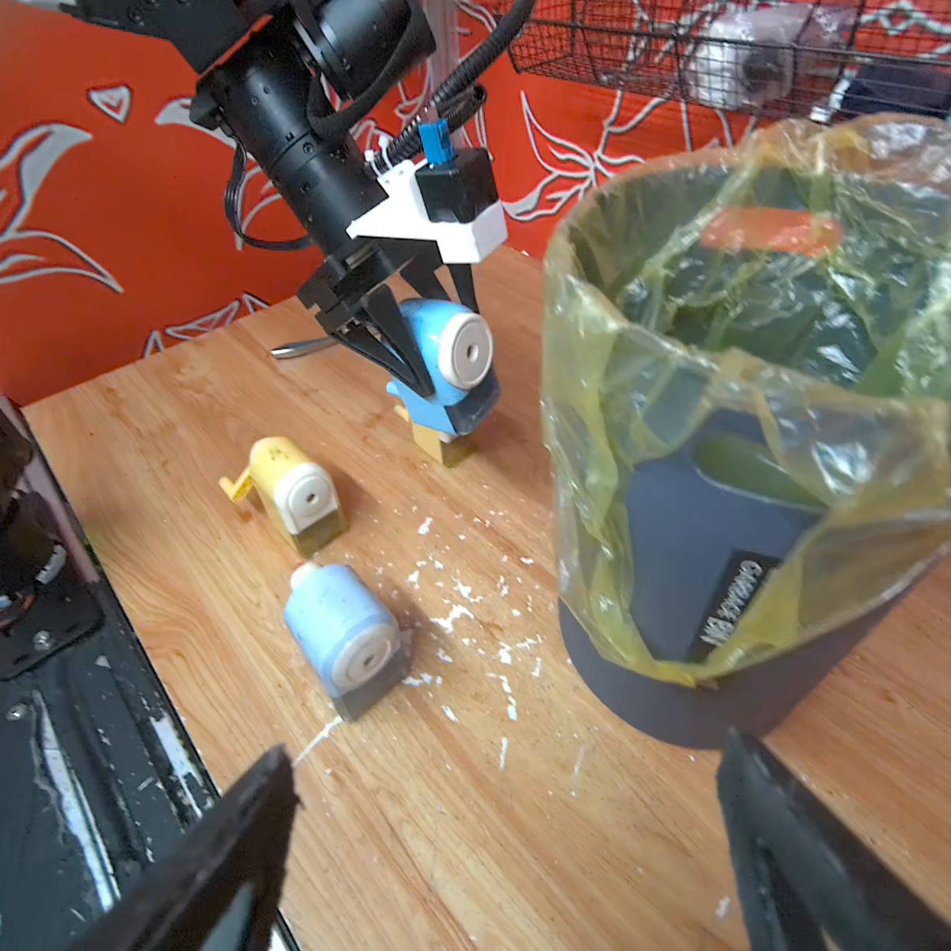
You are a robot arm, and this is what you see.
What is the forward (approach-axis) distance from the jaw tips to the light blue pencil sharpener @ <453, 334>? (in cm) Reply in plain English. The gripper's remaining advance to be level with the light blue pencil sharpener @ <453, 334> is 28.2 centimetres.
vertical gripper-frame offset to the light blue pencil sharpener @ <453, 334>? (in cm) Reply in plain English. The up/down move of the end effector in its own frame that lines it up with the light blue pencil sharpener @ <453, 334> is 0.3 centimetres up.
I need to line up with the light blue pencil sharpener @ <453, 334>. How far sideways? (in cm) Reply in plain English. The left-right offset of the light blue pencil sharpener @ <453, 334> with respect to the end effector is 3.9 centimetres to the left.
